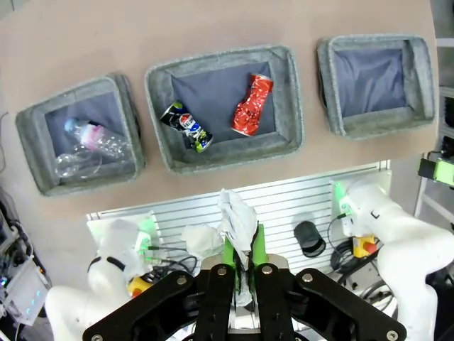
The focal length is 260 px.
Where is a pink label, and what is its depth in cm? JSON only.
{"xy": [88, 133], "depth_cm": 49.2}
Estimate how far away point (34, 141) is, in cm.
49.8
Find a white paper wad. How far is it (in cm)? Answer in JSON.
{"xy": [235, 216], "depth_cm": 13.1}
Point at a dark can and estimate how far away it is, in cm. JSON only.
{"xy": [186, 126], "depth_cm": 50.5}
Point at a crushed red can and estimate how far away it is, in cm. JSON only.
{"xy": [252, 104], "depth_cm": 49.7}
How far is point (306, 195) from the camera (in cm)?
80.3
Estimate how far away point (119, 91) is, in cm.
43.6
